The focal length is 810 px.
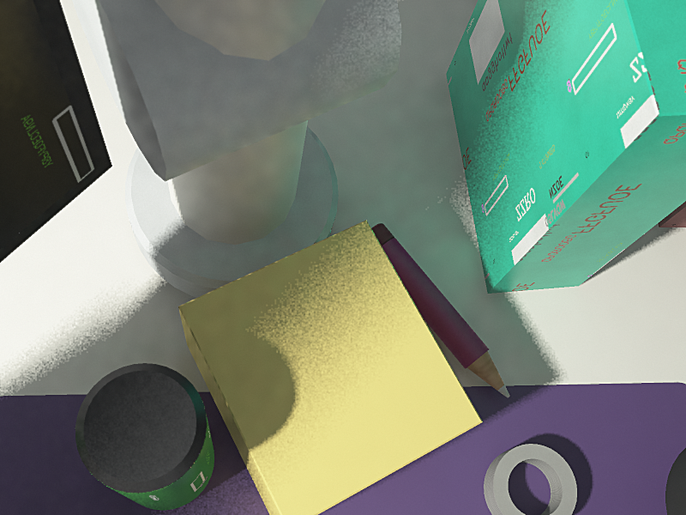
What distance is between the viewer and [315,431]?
39.1 centimetres

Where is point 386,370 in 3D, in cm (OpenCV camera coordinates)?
(2.2, 5.6, 40.6)

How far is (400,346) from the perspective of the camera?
411mm

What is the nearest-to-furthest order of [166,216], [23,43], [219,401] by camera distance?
1. [23,43]
2. [219,401]
3. [166,216]

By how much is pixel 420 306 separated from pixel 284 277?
4.30 inches

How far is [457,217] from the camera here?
20.91 inches

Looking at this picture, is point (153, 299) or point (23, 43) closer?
point (23, 43)

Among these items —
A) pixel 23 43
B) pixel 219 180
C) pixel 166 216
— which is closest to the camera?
pixel 23 43

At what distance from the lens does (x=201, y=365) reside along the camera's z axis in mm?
440

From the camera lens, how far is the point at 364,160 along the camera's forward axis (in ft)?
1.762

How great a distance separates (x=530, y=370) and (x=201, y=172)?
24.3cm

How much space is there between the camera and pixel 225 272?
0.462m

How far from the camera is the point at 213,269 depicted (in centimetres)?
46.2

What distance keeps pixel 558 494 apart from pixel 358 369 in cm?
15.2

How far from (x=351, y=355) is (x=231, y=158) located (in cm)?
11.5

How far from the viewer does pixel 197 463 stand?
1.136 ft

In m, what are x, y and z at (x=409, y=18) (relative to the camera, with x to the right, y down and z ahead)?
(0.048, -0.171, 0.581)

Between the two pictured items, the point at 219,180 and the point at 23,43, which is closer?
the point at 23,43

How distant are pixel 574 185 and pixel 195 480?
0.225 m

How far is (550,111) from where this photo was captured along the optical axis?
0.402 meters

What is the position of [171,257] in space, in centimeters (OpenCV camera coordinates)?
(-9.8, 0.0, 46.1)

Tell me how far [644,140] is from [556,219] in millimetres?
83

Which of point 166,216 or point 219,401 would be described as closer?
point 219,401
